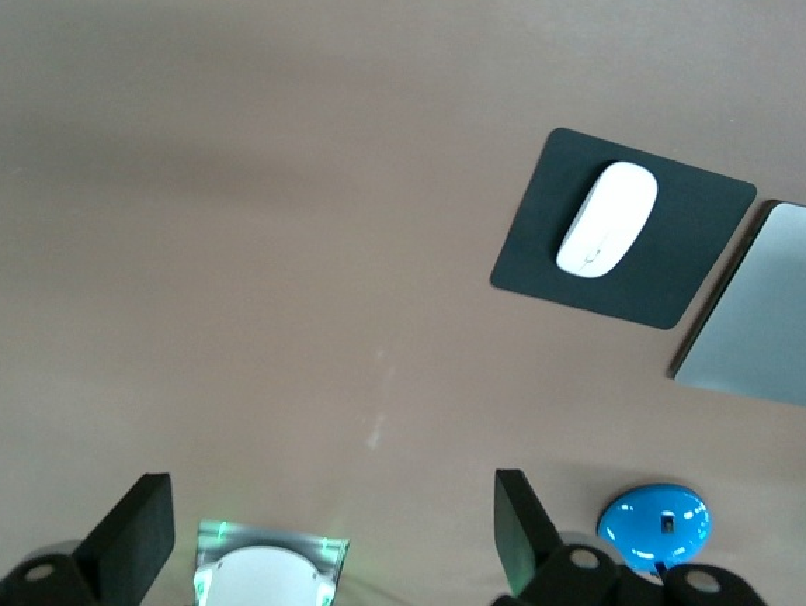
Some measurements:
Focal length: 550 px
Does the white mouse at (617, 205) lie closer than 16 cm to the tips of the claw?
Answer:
no
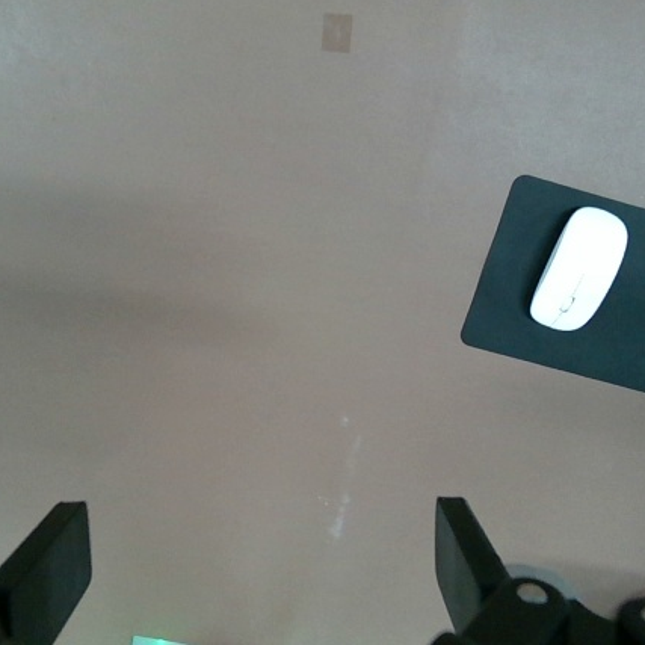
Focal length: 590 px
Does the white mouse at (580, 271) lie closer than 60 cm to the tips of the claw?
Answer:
yes
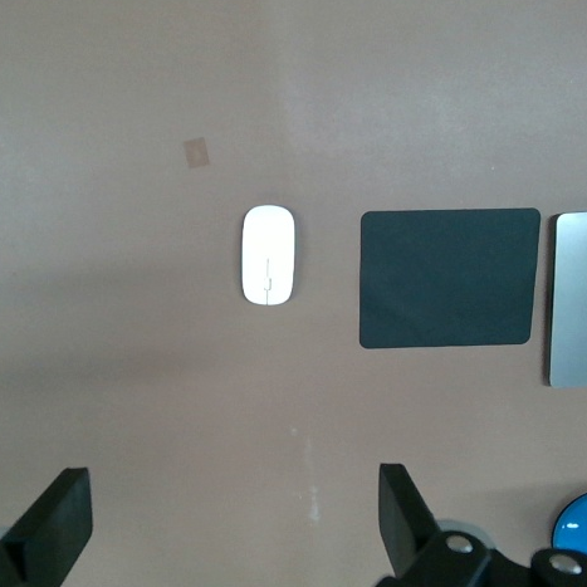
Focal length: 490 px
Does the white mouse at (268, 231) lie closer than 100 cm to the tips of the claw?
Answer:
yes
